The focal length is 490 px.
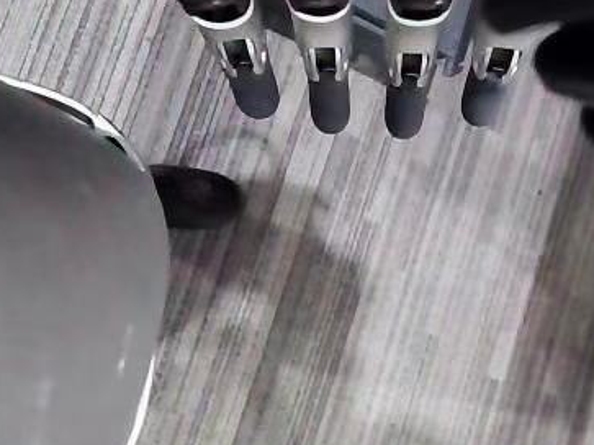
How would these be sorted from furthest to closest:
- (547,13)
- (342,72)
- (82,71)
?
(82,71)
(342,72)
(547,13)

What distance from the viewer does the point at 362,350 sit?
635mm

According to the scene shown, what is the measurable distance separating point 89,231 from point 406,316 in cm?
54.9

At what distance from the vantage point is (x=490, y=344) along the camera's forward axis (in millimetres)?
668

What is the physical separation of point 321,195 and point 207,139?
0.15 metres

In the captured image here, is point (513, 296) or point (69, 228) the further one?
point (513, 296)

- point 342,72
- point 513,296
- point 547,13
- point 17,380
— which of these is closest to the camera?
point 547,13

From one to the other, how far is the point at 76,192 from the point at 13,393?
54 mm

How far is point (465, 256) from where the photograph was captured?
66.3 cm

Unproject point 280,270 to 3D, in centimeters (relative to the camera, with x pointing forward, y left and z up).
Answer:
(62.1, 1.8, -5.9)

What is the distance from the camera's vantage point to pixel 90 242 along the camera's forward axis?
15.0 centimetres

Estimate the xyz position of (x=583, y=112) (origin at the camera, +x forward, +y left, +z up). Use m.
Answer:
(0.090, -0.056, 0.022)

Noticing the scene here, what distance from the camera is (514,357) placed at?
26.58 inches

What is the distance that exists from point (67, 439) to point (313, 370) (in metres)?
0.50

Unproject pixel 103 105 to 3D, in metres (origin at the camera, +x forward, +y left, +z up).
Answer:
(0.595, 0.204, 0.126)

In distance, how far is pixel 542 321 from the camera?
0.68 metres

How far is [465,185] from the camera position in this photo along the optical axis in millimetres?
665

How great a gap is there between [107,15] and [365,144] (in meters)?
0.32

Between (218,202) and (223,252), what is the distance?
6.0cm

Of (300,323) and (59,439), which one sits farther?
(300,323)

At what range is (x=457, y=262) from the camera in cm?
66.1

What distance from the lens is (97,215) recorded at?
157 mm

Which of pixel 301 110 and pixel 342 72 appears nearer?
pixel 342 72
